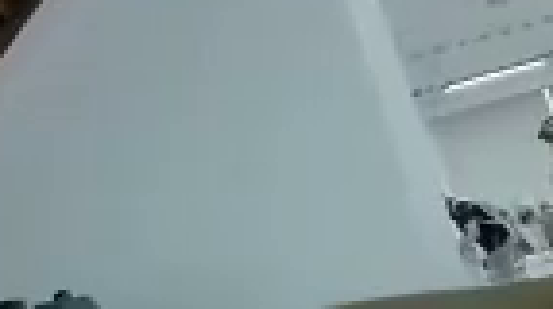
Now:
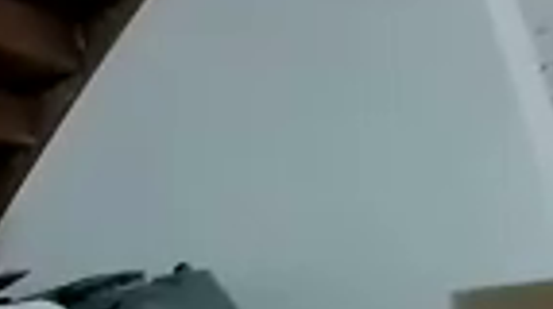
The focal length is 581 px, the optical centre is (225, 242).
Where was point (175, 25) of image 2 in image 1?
[55, 51]
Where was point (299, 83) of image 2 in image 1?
[177, 109]
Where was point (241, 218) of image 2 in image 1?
[122, 243]
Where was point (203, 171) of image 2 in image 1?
[82, 198]
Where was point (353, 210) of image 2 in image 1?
[232, 233]
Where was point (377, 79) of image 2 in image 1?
[252, 105]
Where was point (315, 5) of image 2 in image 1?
[192, 33]
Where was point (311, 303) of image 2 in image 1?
out of view
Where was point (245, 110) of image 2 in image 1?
[124, 136]
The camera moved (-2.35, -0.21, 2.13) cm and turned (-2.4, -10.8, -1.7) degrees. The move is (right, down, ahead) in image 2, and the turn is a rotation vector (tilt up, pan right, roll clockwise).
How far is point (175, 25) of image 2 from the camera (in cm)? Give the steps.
In image 1: (55, 51)
Lens distortion: too large to triangulate
Estimated depth ~ 162.6 cm
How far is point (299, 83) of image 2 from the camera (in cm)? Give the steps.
In image 1: (177, 109)
Lens distortion: small
Without the rotation = (177, 109) rotated by (2.4, 10.8, 1.7) degrees = (291, 83)
Parallax in x = 291 - 299 = -8 px, too small to triangulate
Estimated depth ~ 153.5 cm
